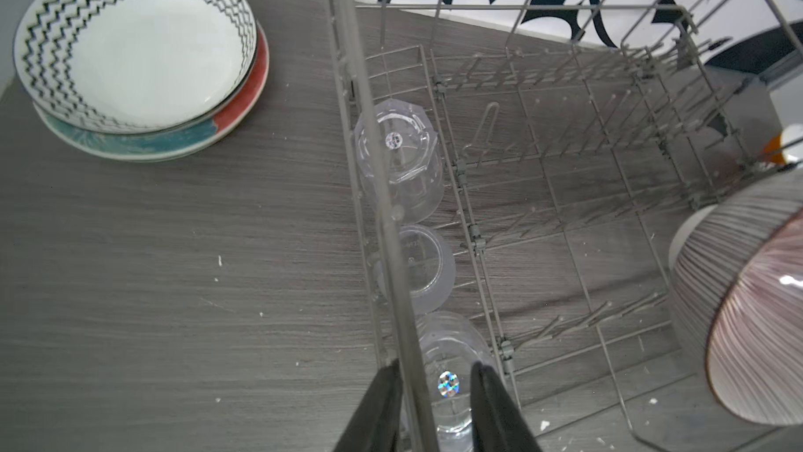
jaw tips to the rack at (532, 153) forward along the approach axis	34.3 cm
left or right from the gripper to the rack at (532, 153)	Right
